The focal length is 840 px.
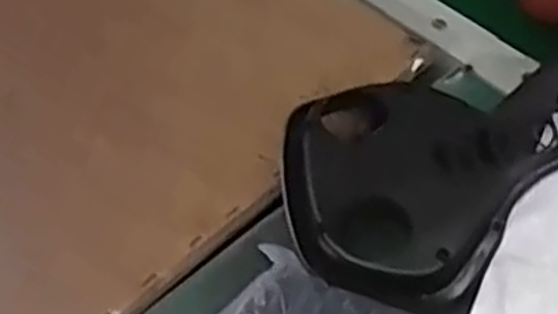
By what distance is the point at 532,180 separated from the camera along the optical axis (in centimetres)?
50.0

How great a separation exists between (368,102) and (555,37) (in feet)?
0.522

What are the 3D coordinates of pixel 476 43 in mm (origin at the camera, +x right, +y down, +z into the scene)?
(150, -87, 629)

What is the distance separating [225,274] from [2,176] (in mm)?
300

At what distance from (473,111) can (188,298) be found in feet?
0.721

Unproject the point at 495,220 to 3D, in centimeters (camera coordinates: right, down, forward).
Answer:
(13.1, 3.8, 49.8)

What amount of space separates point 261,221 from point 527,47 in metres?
0.243

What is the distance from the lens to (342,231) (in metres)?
0.500

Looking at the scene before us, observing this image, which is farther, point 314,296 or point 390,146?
point 390,146

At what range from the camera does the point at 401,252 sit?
1.596 ft

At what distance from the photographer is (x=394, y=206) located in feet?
1.665

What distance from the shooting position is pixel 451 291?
1.630 feet

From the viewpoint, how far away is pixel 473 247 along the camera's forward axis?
495 millimetres

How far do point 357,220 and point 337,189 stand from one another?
2.4 cm

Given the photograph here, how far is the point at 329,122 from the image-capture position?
0.556m

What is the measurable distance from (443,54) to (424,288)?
0.686 feet

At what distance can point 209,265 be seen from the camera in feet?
1.740

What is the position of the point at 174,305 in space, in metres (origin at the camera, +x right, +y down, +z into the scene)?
(-0.062, 0.089, 0.514)

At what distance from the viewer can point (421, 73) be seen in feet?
2.031
